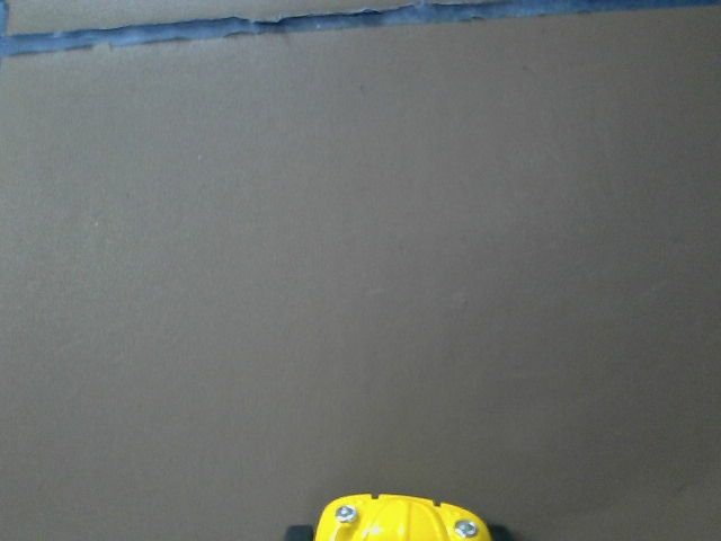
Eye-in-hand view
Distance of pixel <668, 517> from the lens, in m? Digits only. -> 0.154
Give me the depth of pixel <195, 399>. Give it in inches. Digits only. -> 6.7
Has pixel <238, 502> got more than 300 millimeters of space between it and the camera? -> No.
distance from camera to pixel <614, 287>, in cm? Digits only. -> 17.4
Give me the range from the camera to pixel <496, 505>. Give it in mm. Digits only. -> 157
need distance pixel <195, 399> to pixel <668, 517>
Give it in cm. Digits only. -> 14.9
